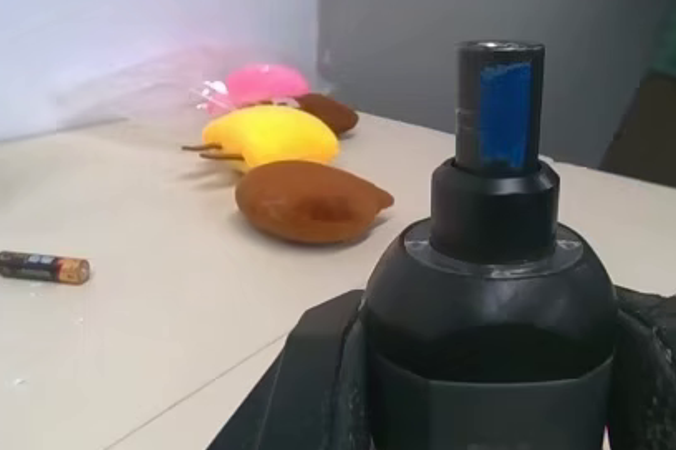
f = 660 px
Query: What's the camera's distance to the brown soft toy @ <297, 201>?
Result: 42.6cm
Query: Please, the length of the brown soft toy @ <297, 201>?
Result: 9.7cm
